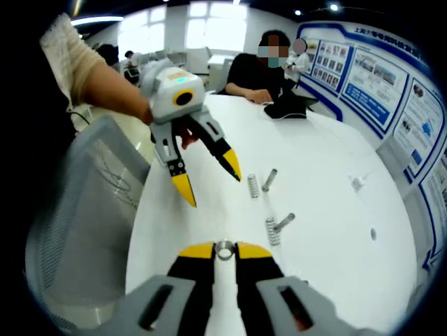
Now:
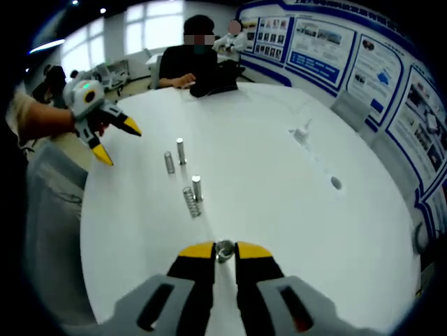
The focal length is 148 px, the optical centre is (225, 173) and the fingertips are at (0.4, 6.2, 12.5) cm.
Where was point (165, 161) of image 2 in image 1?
[248, 183]
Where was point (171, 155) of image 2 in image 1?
[255, 178]
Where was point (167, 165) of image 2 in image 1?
[250, 187]
